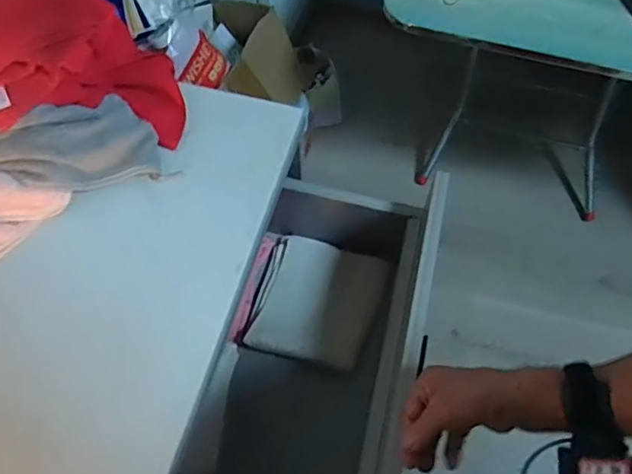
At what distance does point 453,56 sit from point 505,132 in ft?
0.89

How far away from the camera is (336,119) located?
120.9 cm

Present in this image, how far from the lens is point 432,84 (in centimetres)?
116.4

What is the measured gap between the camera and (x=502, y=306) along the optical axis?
1.10 metres

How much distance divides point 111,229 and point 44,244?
0.07 meters

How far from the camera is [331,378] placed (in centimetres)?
82.2

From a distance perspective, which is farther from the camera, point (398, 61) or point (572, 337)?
point (398, 61)

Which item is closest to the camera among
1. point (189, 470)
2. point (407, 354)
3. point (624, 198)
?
point (407, 354)

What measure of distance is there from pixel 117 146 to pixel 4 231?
14.1 cm

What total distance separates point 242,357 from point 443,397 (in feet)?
1.21

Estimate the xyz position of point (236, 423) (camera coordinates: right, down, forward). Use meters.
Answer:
(-0.104, 0.247, 0.779)

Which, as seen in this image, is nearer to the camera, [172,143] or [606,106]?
[172,143]

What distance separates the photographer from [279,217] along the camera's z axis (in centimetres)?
94.2

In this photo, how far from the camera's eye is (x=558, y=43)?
684 millimetres

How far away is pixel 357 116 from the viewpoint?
4.187 ft

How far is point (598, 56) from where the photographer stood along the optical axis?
0.67m

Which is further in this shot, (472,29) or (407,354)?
(472,29)

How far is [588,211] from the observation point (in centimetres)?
115.7

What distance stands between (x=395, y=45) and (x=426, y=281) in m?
0.74

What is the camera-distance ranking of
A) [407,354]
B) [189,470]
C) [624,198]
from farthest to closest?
1. [624,198]
2. [189,470]
3. [407,354]

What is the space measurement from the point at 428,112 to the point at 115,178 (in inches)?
30.63

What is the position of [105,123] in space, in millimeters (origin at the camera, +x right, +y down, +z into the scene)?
(-234, -129, 625)

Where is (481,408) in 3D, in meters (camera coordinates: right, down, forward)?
(0.148, 0.151, 0.496)
